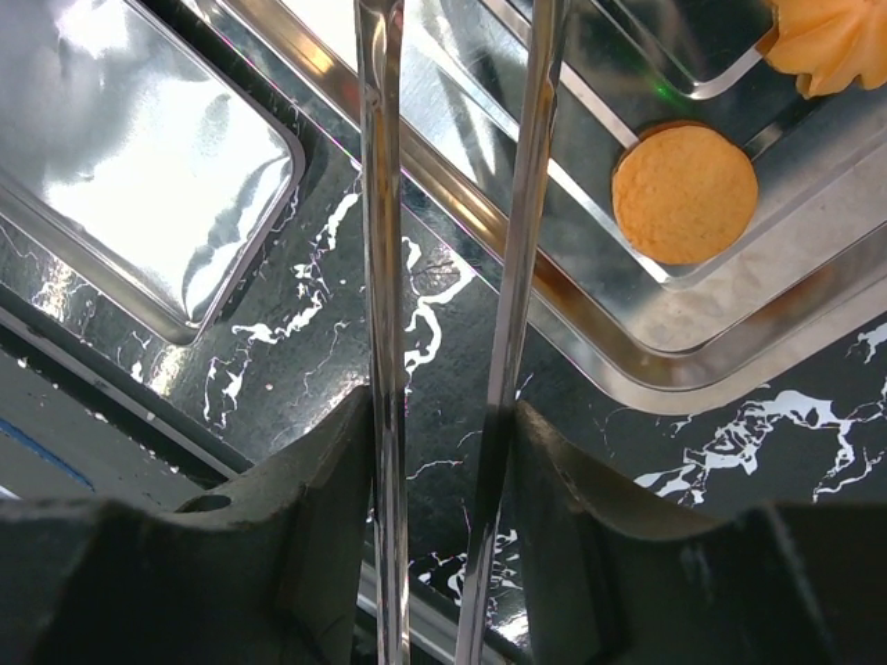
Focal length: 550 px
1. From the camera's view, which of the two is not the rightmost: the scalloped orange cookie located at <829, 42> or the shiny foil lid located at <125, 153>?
the shiny foil lid
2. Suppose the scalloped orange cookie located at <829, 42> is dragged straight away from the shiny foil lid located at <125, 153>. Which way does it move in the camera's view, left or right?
right
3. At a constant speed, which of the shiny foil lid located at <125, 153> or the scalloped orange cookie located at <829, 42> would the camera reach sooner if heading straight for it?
the scalloped orange cookie
